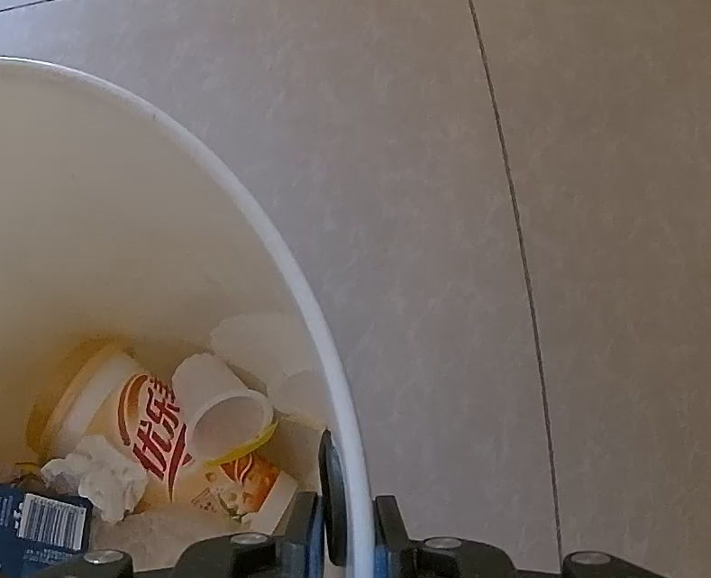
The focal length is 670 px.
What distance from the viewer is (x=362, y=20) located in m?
0.62

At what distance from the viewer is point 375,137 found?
57.1 centimetres

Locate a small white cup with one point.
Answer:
[220, 408]

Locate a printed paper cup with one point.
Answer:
[153,432]

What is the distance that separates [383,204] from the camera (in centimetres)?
55.0

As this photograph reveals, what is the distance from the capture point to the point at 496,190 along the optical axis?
557 mm

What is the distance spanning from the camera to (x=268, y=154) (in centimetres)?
56.3
